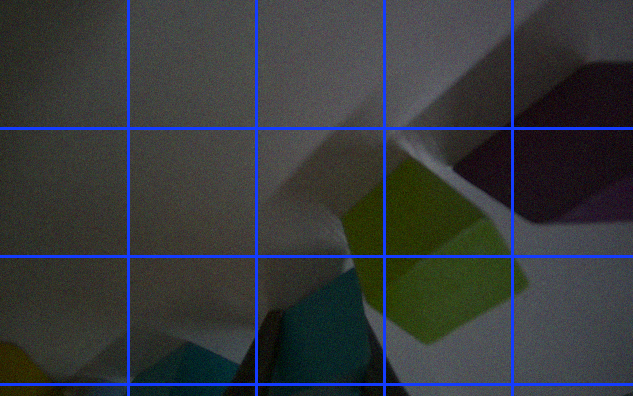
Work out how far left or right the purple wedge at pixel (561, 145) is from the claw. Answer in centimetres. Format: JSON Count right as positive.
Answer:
{"right_cm": 5.6}
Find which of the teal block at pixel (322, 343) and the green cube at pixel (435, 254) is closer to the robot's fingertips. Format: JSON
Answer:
{"value": "teal block"}
